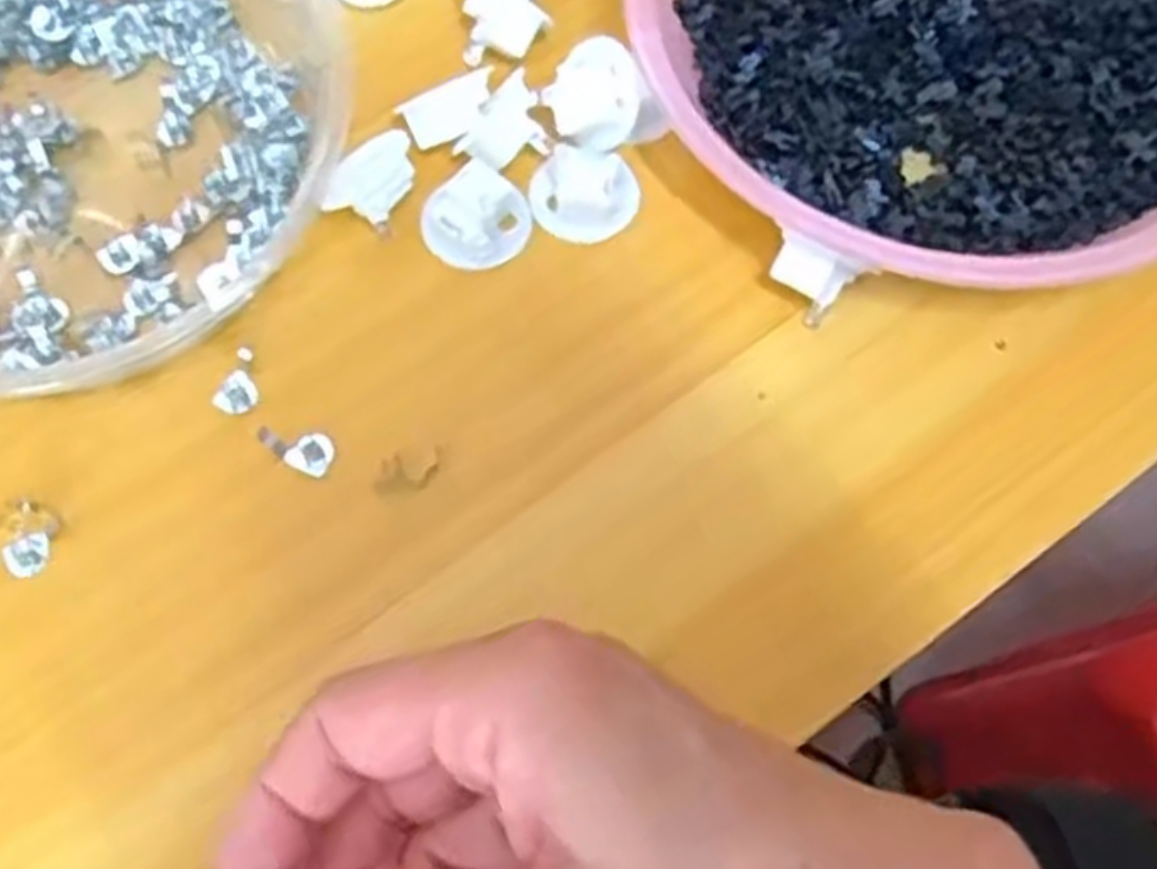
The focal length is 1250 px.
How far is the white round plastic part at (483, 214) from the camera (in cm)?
37.6
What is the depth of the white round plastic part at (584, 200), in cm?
37.8
